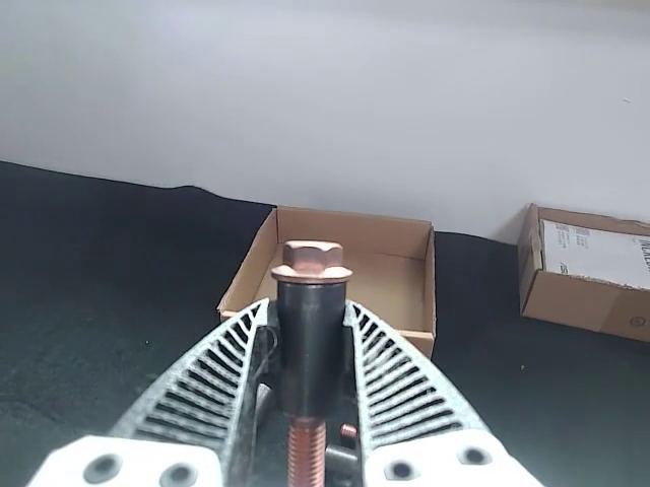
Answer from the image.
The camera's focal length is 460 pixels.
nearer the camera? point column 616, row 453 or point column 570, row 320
point column 616, row 453

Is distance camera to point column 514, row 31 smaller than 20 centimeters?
nope

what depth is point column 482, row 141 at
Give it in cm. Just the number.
44.1

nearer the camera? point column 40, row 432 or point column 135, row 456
point column 135, row 456

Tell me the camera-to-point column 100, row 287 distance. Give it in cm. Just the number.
43.2

